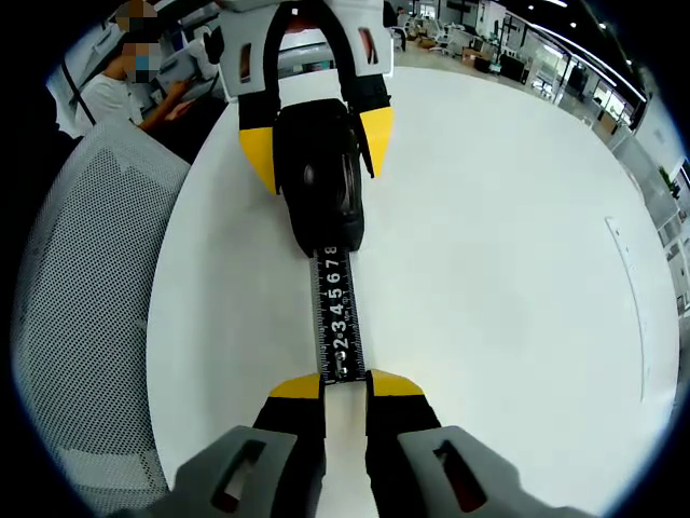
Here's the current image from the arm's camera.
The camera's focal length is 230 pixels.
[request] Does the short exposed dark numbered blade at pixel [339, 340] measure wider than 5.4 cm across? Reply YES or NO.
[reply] NO.
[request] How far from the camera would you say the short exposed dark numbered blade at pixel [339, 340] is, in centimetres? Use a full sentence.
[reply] In this image, the depth of the short exposed dark numbered blade at pixel [339, 340] is roughly 12.2 cm.
